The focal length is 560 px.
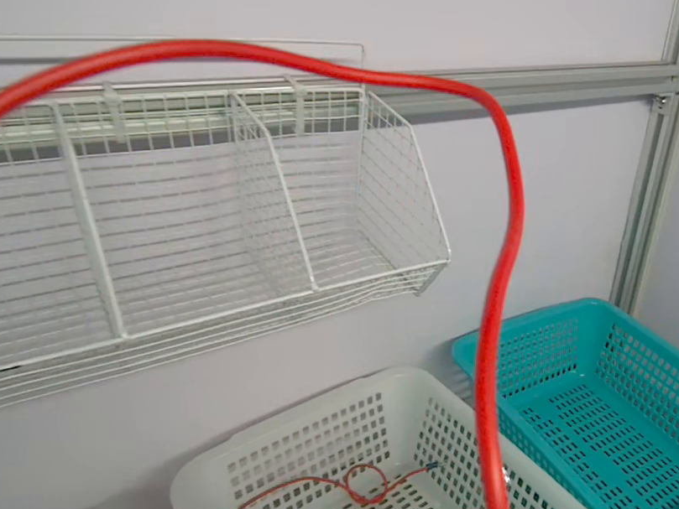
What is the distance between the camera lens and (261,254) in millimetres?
556

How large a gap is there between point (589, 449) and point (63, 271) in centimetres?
55.7

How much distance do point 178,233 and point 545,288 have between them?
0.469 metres

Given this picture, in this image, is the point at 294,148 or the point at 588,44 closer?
the point at 294,148

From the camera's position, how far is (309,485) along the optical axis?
23.18 inches

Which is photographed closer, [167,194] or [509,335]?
[167,194]

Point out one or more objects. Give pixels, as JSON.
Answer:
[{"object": "red cable", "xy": [508, 253]}]

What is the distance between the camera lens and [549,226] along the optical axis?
2.302 feet

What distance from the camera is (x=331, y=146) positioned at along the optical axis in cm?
54.5

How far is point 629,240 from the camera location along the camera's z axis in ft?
2.505

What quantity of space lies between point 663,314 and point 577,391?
0.186 metres

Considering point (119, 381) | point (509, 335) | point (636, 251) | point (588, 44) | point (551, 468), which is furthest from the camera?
point (636, 251)

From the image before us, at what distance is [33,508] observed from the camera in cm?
56.9

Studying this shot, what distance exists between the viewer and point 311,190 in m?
0.554

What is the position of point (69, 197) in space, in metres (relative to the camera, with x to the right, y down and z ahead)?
(-0.185, -0.037, 0.485)

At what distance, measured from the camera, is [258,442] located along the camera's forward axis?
55.3 cm

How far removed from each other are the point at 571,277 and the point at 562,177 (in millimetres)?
158

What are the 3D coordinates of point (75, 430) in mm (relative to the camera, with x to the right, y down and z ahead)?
(-215, 144, 560)
